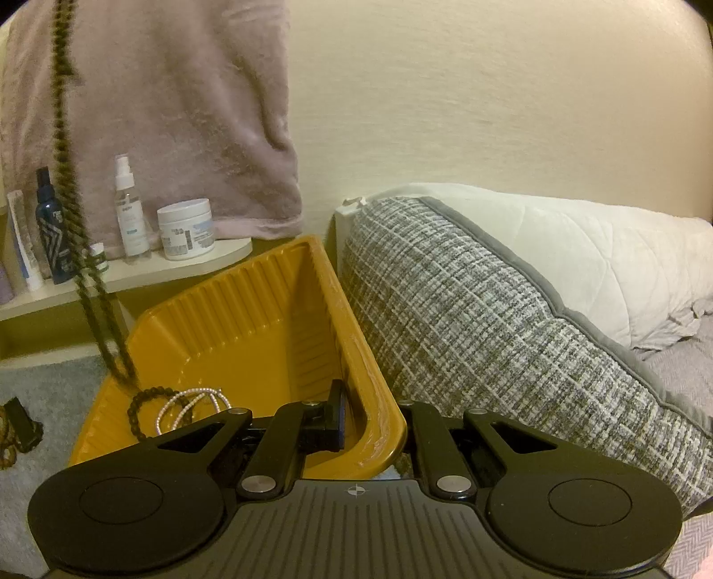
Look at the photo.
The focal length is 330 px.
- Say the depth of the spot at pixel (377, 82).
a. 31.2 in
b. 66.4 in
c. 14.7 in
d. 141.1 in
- c. 14.7 in
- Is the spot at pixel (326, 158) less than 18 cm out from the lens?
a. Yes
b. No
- b. No
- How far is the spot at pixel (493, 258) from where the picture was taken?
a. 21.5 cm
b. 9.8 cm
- a. 21.5 cm
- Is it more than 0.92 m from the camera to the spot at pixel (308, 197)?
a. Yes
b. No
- b. No
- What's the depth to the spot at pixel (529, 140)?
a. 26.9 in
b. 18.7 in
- b. 18.7 in
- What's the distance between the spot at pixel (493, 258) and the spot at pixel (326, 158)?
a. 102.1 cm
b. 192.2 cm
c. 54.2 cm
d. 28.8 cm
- d. 28.8 cm
